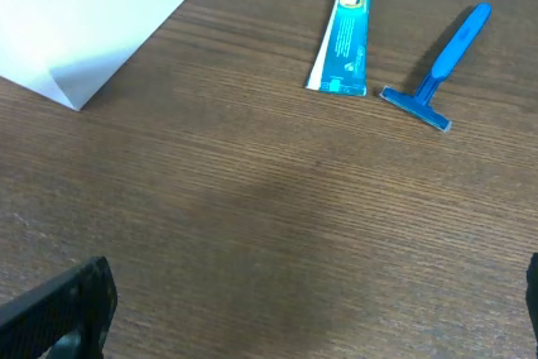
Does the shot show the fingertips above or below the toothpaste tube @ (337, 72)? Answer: below
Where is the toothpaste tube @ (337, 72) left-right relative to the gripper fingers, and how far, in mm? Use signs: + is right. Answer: +15
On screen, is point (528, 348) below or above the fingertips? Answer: below
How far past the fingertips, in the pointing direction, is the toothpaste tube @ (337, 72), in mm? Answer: 162
